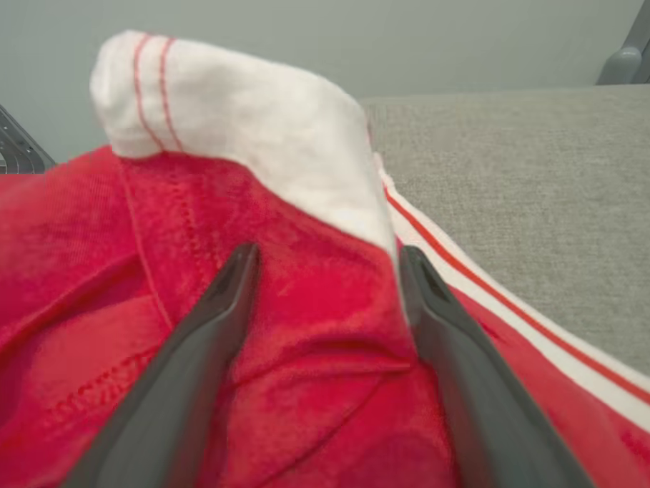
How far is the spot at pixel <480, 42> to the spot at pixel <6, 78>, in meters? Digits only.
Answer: 0.745
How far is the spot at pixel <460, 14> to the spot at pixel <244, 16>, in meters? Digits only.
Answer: 0.264
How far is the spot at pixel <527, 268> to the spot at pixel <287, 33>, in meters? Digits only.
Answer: 0.445
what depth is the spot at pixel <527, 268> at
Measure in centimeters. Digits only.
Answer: 12.4
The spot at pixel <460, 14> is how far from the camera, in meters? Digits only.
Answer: 0.401
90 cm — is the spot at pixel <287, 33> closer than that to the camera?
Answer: yes
